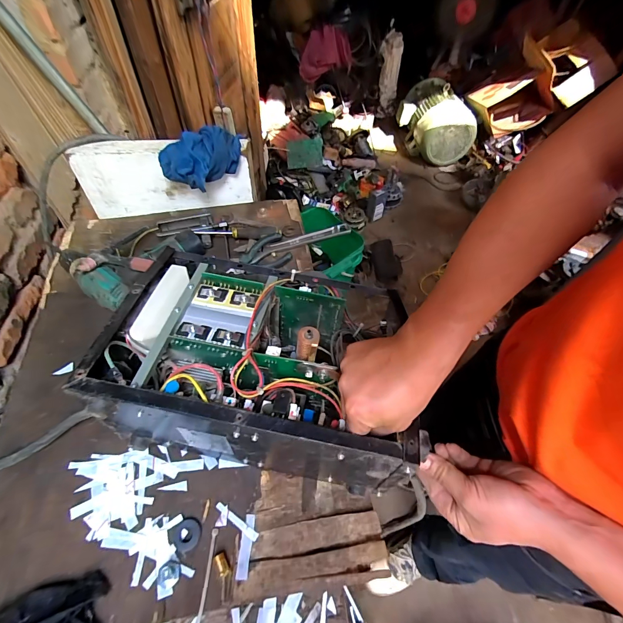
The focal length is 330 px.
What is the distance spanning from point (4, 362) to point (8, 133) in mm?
406

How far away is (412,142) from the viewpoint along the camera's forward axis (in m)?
1.674

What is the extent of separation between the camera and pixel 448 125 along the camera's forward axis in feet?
4.872

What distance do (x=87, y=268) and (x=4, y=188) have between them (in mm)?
280

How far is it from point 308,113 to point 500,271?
147.2 centimetres

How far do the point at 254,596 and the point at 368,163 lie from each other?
5.245 ft

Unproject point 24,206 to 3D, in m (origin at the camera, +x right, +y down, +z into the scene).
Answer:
(-0.554, -0.203, 0.637)

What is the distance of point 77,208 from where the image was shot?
0.743m

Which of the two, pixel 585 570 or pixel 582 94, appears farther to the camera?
pixel 582 94

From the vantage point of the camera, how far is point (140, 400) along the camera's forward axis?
308mm

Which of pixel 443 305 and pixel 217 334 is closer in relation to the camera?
pixel 443 305

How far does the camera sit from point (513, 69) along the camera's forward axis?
1415 mm

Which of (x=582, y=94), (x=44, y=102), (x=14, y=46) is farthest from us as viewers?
(x=582, y=94)

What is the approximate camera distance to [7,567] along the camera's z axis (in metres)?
0.328

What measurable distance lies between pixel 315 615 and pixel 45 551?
283mm

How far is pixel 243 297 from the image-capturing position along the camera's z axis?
416 millimetres

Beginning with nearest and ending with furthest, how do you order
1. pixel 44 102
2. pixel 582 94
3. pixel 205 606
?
pixel 205 606, pixel 44 102, pixel 582 94

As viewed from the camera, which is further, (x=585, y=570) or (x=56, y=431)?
(x=56, y=431)

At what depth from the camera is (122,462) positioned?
0.400 meters

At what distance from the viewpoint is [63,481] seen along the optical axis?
0.381 m

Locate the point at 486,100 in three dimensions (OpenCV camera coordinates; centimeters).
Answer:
(74.4, -89.6, 139.9)

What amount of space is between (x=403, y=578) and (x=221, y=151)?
1.138 meters

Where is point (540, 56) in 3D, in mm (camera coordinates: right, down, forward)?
(840, -937, 1211)
